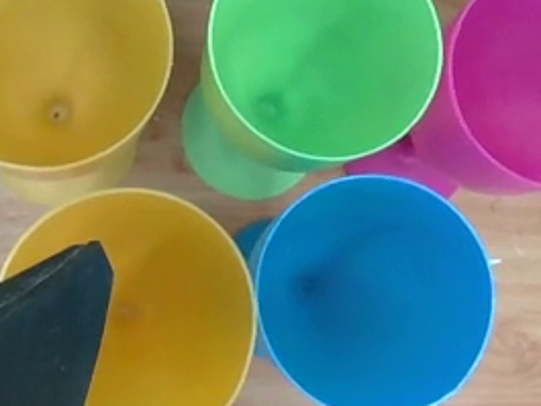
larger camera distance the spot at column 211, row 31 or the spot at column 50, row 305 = The spot at column 211, row 31
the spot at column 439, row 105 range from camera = 28.9 centimetres
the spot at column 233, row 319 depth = 27.2 centimetres
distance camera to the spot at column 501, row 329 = 44.9 centimetres
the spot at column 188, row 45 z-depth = 43.3 centimetres
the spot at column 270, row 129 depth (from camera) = 38.5 centimetres
